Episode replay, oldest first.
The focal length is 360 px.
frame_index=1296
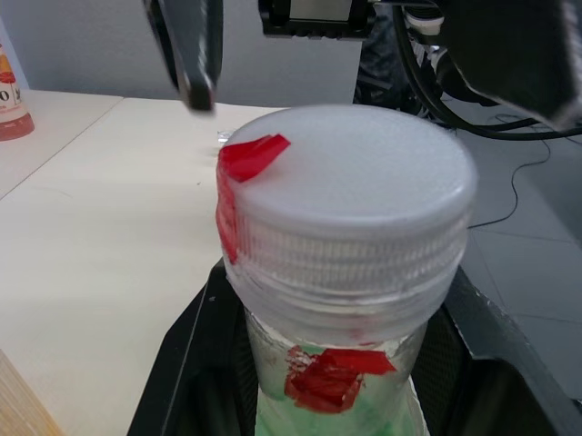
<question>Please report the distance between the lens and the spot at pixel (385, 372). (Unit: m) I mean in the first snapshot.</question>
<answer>0.060</answer>
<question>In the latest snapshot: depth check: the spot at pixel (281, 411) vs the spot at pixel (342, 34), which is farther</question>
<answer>spot at pixel (342, 34)</answer>
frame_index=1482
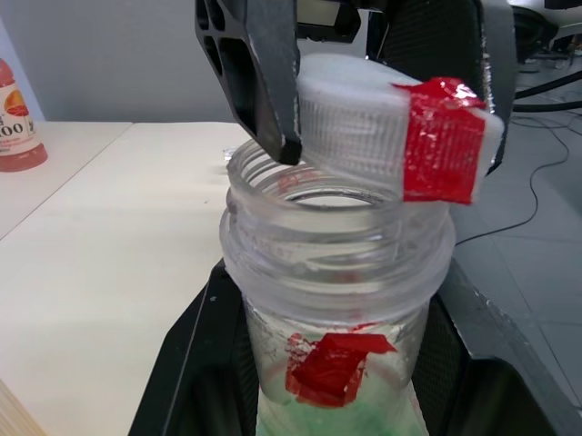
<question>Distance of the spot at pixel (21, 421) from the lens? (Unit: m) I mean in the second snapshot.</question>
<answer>0.157</answer>
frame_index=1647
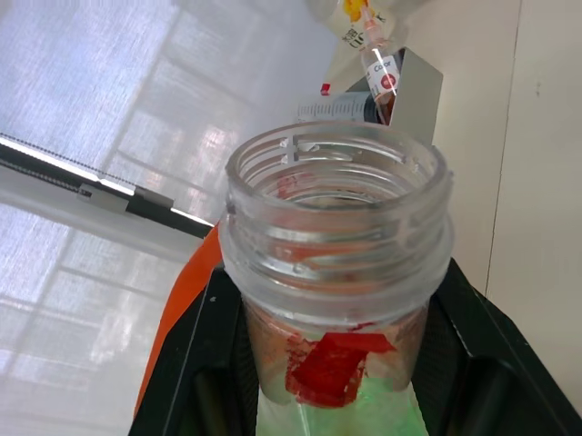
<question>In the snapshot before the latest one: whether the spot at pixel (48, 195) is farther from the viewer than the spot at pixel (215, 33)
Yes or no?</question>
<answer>yes</answer>
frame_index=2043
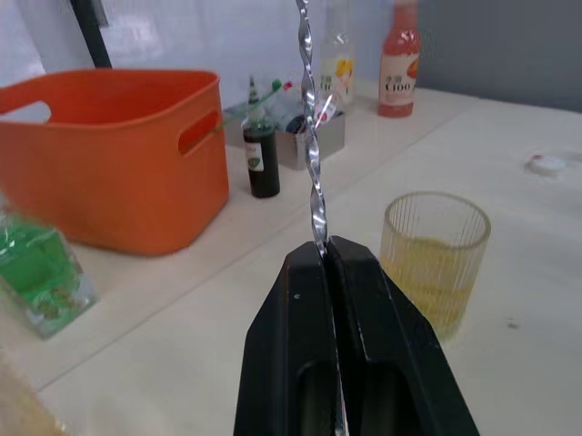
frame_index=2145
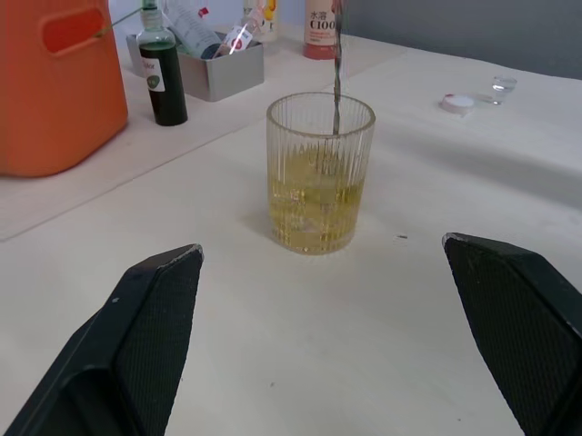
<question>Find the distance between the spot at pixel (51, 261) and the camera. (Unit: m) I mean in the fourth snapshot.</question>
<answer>0.288</answer>
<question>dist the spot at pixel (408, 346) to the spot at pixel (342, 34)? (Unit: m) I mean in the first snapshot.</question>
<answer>0.109</answer>
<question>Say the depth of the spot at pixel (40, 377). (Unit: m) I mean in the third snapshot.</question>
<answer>0.554</answer>
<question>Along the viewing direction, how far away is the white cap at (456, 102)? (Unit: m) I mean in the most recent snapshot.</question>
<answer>0.449</answer>
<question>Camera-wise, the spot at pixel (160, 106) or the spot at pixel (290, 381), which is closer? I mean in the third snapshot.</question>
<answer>spot at pixel (290, 381)</answer>
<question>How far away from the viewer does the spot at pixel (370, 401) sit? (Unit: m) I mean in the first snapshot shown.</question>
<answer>0.063</answer>
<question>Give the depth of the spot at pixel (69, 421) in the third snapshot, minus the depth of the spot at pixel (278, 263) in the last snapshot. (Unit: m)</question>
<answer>0.306</answer>
